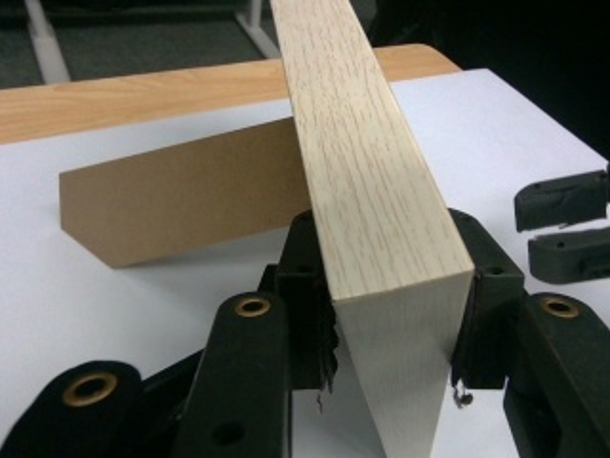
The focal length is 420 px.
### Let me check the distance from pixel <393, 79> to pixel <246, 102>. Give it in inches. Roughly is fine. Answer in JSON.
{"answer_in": 8}

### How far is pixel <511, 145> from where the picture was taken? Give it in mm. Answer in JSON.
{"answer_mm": 423}

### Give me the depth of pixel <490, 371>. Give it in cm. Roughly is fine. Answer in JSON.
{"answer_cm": 8}

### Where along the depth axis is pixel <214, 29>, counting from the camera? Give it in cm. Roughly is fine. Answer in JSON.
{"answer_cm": 175}

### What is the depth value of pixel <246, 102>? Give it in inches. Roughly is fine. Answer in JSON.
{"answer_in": 17}

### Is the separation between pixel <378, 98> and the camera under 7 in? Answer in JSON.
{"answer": true}

